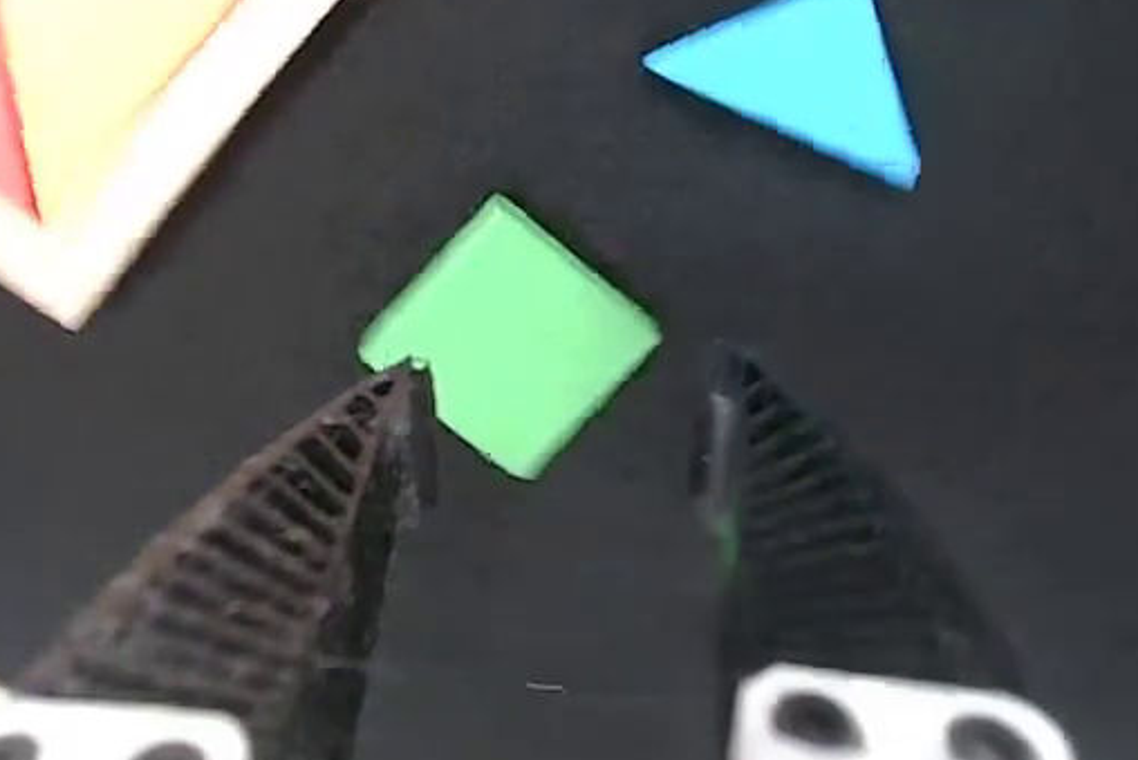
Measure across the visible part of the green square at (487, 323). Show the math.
Physical size ~ 3.8 cm
Edge pixels: (422, 270), (595, 411)
Size in the image = sqrt((595 - 422)**2 + (411 - 270)**2) = 223 px
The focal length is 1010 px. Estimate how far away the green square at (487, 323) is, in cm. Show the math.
Distance = focal length * physical size / size in the image = 1010 * 3.8 / 223 = 17.2 cm
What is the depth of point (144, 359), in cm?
17.4
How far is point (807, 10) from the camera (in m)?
0.15
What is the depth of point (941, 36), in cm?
16.3
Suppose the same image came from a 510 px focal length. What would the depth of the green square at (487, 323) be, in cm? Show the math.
Distance = focal length * physical size / size in the image = 510 * 3.8 / 223 = 8.7 cm
